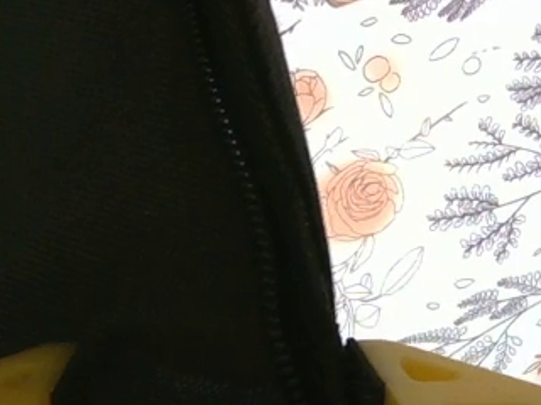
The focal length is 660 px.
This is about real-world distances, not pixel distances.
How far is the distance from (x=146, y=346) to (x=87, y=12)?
0.053 meters

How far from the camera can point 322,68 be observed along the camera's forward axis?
202mm

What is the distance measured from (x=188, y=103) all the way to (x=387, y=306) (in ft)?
0.507

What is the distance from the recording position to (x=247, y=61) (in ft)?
0.282

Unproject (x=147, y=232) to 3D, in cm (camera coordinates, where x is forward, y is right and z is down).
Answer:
(10.3, -1.9, 0.5)

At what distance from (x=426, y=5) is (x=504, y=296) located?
106mm

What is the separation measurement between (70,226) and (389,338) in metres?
0.156

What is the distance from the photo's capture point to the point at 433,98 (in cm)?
21.4

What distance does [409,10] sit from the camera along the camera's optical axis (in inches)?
8.00

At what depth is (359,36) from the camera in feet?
0.662

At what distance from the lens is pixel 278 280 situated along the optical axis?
90 millimetres

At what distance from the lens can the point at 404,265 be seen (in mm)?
230

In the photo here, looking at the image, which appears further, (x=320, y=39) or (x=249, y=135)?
(x=320, y=39)

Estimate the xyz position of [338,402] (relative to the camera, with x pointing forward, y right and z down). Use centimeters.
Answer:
(8.8, 0.8, 2.5)

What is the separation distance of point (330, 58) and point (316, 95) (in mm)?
12

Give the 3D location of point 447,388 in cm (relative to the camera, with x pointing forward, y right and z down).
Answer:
(7.9, 2.0, 2.1)

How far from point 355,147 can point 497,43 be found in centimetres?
5.7

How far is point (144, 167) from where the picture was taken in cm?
10.1

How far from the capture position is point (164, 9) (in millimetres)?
96

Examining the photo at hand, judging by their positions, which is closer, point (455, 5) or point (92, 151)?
point (92, 151)
